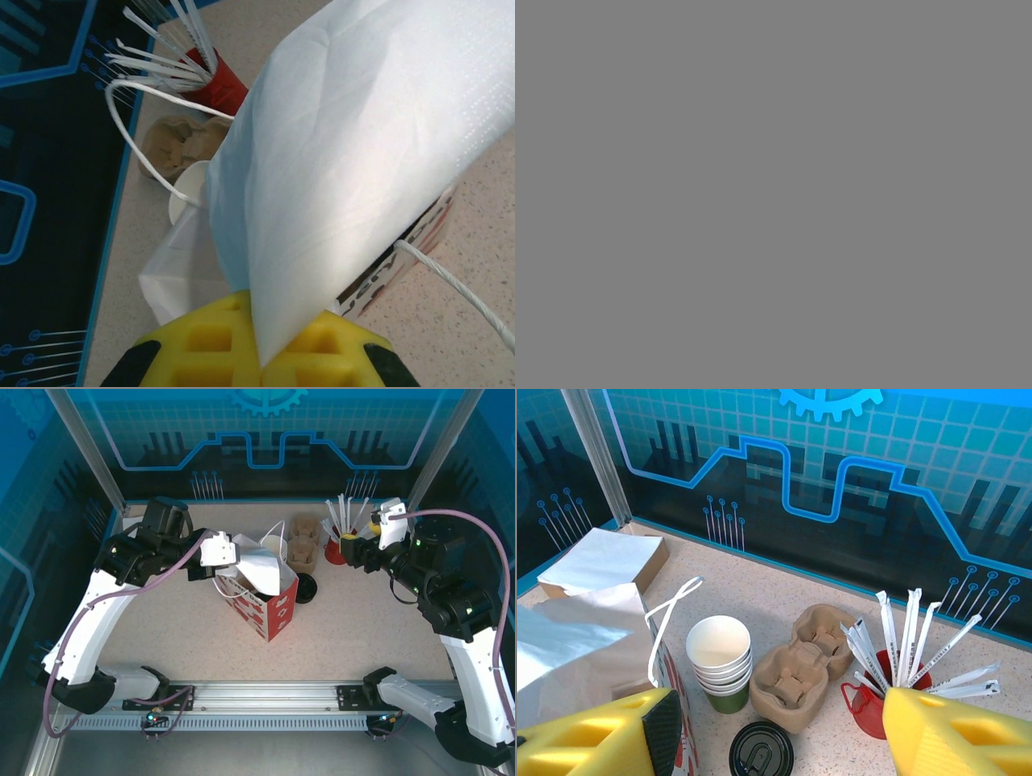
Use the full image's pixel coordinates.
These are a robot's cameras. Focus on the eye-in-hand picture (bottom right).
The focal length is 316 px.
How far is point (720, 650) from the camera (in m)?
0.441
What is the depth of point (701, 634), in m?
0.446
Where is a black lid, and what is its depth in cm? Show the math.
Position in the image: (760, 752)
Edge pixels: (730, 748), (792, 748)
Span in pixels = 792 - 730 = 62 px
True span ≈ 8.7 cm
Depth = focal length * true span / span in pixels = 316 * 8.7 / 62 = 44.3 cm
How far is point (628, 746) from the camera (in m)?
0.064
